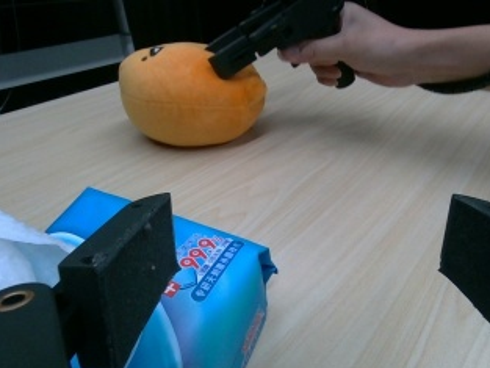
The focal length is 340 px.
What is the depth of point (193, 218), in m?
0.273
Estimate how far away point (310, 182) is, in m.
0.314
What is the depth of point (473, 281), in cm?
8.8
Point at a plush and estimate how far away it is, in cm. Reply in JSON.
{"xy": [191, 108], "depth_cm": 32.1}
